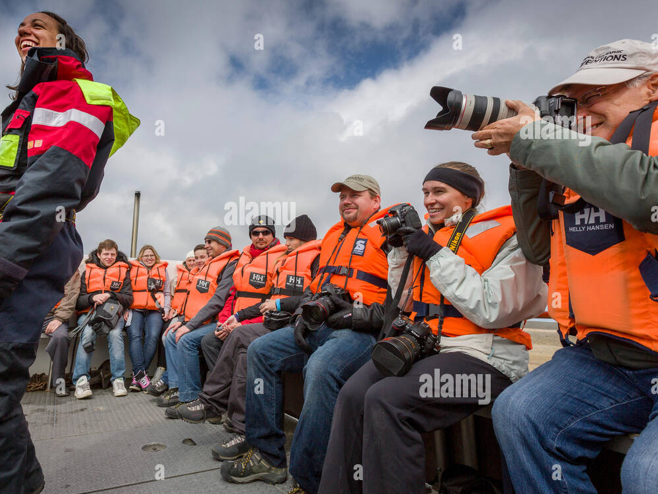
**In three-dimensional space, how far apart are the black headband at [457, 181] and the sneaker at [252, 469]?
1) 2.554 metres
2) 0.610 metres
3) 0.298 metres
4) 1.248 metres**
4) 1.248 metres

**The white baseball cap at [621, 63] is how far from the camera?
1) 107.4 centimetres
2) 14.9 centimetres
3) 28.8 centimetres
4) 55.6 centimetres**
1) 107.4 centimetres

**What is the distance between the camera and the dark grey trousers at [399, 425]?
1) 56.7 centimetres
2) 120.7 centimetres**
2) 120.7 centimetres

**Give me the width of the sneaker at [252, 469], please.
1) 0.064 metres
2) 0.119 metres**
2) 0.119 metres

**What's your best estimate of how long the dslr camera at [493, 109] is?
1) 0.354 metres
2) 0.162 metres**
1) 0.354 metres

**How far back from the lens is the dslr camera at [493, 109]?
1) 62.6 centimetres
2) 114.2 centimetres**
2) 114.2 centimetres

